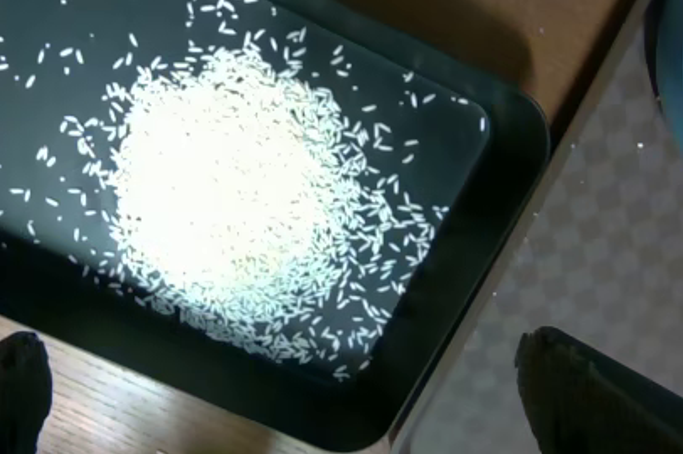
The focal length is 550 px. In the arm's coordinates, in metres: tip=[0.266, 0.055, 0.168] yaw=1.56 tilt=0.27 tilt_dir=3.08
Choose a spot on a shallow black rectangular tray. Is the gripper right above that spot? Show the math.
Shallow black rectangular tray: at (337, 416)
Going straight down, the gripper lands at: (273, 170)
Offset right in the picture: about 0.033 m
Offset up in the picture: about -0.125 m
Picture right, in the arm's axes = (cos(yaw), sin(yaw)) = (cos(1.56), sin(1.56)) = (0.011, 1.000)
Picture up, in the arm's axes = (-sin(yaw), cos(yaw)) = (-1.000, 0.011)
Move = offset right * picture right + offset up * picture up = 0.033 * (0.011, 1.000) + (-0.125) * (-1.000, 0.011) = (0.125, 0.032) m
Target = tip + move = (0.266, 0.055) + (0.125, 0.032) = (0.391, 0.087) m
Length of the move = sqrt(0.125^2 + 0.032^2) = 0.129 m
Lined up (within 0.02 m)? 0.129 >= 0.02, so no
